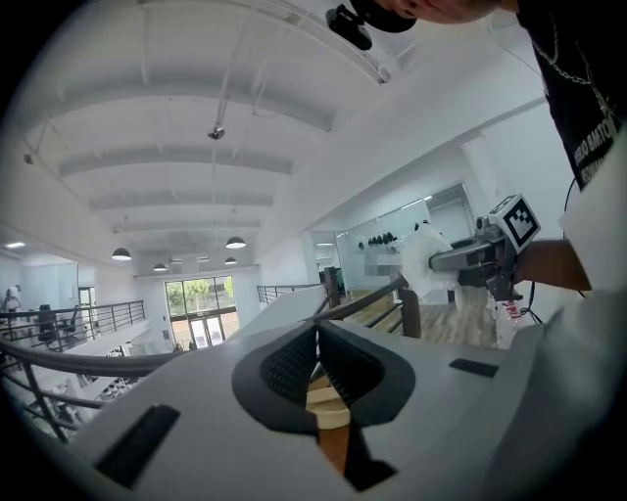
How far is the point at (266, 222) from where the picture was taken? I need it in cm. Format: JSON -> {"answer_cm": 482.1}
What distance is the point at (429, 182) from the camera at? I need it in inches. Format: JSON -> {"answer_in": 77.3}
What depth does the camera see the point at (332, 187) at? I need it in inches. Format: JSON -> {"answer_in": 90.2}
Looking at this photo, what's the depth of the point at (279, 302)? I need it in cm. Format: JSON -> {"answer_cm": 201.0}
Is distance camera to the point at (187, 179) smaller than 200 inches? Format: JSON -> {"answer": true}
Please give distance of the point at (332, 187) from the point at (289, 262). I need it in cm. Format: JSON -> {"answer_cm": 238.3}
